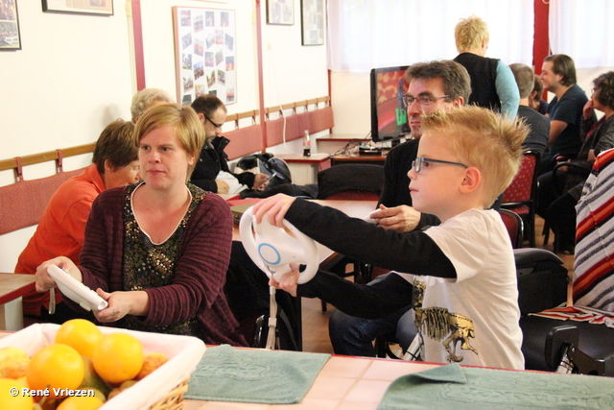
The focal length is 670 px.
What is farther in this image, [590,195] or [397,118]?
[397,118]

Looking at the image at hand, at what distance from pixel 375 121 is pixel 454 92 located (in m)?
2.63

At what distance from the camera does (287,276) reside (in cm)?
145

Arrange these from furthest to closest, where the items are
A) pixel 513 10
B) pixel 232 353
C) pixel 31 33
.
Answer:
pixel 513 10, pixel 31 33, pixel 232 353

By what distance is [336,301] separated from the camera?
5.49 feet

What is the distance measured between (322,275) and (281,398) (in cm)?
55

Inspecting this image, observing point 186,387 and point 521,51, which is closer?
point 186,387

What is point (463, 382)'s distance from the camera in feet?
3.80

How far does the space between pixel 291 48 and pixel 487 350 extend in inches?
204

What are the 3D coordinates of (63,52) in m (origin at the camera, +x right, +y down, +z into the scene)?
(-1.24, -0.78, 3.42)

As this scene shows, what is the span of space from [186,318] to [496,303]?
0.87 meters

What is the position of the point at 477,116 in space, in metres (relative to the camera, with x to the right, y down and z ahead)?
(0.40, -0.21, 1.58)

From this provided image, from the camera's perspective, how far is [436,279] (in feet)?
5.37

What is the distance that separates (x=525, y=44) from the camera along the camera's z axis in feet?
23.2

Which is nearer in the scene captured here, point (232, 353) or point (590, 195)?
point (232, 353)

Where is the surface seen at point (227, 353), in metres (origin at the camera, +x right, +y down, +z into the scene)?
(-0.16, 0.30, 1.37)

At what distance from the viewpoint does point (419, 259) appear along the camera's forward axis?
142cm

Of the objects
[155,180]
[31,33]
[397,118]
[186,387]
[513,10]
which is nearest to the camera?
[186,387]

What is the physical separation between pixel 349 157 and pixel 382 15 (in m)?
2.51

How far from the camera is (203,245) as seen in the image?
6.47ft

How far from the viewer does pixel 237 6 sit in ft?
17.4

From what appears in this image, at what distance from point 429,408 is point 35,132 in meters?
2.73

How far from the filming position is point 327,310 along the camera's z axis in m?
4.25
